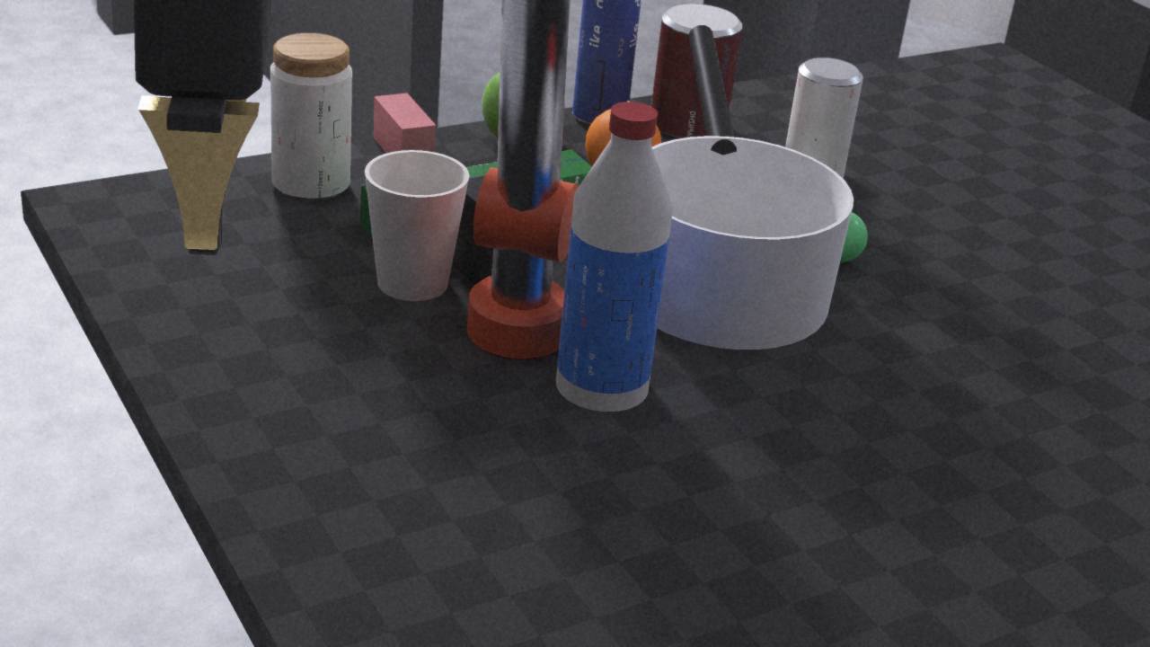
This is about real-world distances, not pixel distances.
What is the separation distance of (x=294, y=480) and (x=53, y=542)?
1.224 m

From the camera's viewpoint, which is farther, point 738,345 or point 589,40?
point 589,40

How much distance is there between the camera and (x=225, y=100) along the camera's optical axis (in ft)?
1.754

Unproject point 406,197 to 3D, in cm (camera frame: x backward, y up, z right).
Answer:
(-113.3, 9.0, -12.1)

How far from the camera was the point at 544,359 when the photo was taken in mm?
1139

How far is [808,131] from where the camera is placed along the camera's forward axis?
4.301 ft

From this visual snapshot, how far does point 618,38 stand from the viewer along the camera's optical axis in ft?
4.715

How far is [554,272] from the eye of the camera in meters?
1.247

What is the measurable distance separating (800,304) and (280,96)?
0.446m

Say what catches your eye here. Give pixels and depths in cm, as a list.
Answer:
- block (402, 124): 136.1 cm
- cup (415, 221): 114.6 cm

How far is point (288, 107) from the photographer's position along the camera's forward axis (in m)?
1.265

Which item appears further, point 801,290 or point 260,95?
point 260,95

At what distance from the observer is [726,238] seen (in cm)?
112.4

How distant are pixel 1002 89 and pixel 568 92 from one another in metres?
1.921

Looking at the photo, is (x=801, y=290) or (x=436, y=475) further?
(x=801, y=290)

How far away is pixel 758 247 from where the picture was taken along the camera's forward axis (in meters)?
1.126

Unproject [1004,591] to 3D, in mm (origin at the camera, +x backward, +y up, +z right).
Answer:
(-964, -163, 261)

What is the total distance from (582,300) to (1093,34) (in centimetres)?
172.3
